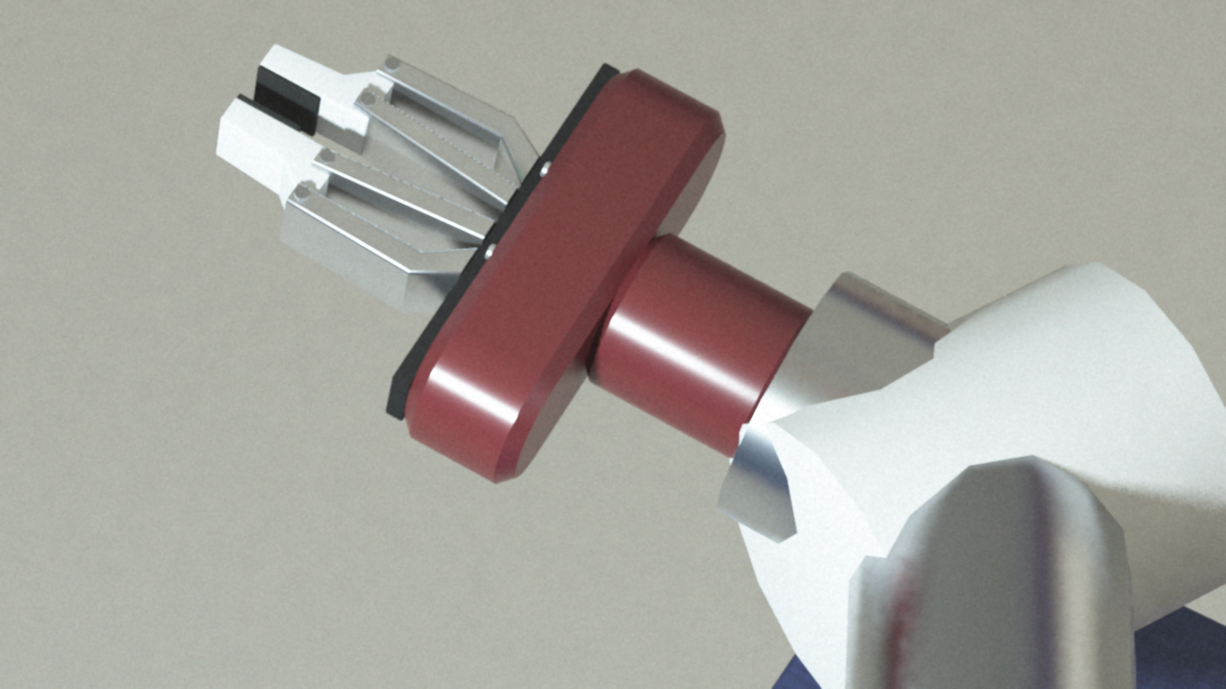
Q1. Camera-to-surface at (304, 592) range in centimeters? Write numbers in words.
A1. Two hundred sixty-three centimetres

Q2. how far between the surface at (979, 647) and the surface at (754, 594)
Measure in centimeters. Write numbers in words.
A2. One hundred twenty-three centimetres

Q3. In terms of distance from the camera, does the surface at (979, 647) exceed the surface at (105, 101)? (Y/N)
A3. N

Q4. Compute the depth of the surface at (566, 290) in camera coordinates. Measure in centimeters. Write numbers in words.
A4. One hundred fifty-three centimetres

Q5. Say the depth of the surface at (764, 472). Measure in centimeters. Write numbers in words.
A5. One hundred fifty-two centimetres

